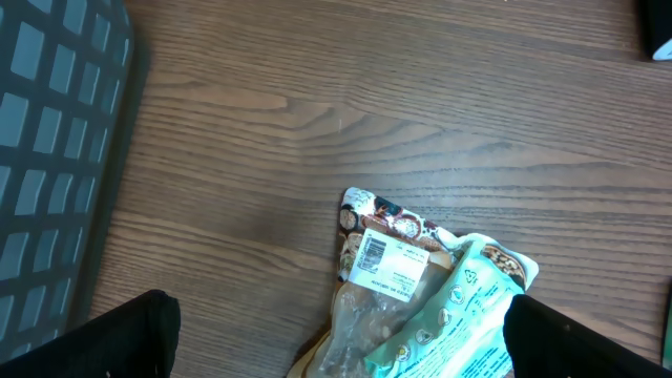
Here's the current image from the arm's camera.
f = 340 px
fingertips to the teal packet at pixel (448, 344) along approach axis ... 3.3 in
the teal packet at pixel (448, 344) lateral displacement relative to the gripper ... 2.9 in to the right
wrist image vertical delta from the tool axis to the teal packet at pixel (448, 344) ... 4.6 in down
